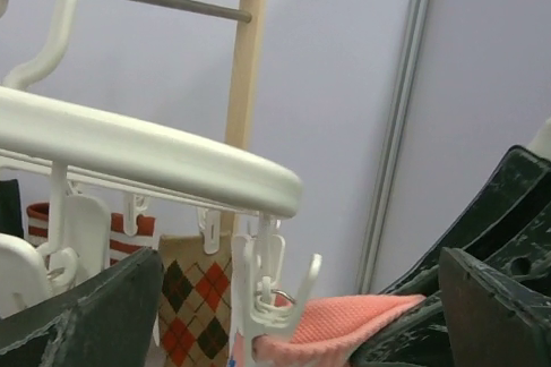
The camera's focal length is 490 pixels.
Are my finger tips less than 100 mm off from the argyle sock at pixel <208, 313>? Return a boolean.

False

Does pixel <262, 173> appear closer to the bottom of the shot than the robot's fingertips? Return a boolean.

False

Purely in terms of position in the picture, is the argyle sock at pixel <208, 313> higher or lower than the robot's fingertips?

Lower

